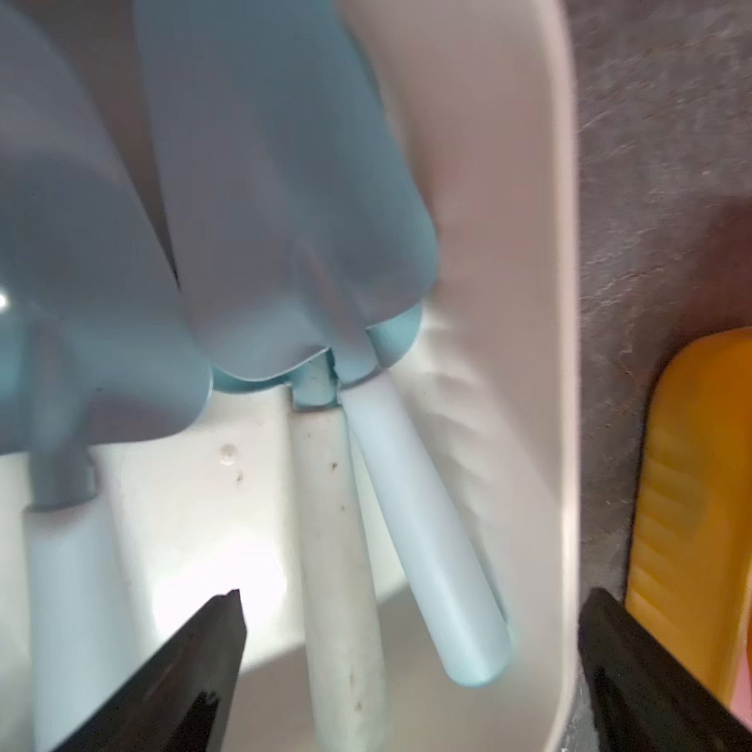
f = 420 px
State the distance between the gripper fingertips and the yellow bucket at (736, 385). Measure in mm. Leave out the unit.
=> 181
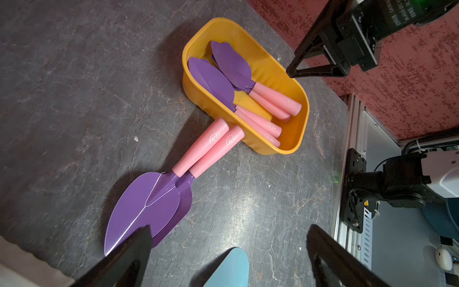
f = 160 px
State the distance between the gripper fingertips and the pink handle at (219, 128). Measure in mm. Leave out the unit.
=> 162
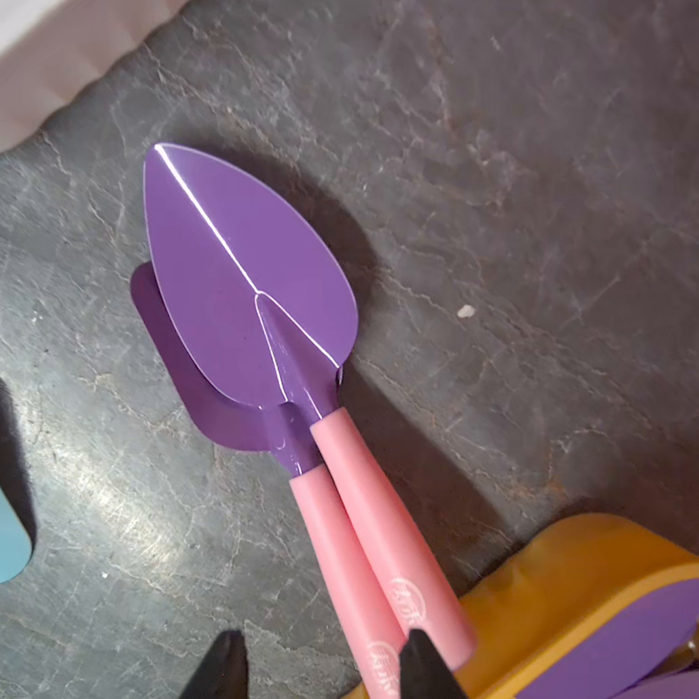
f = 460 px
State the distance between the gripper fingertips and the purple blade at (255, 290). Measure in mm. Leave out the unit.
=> 132
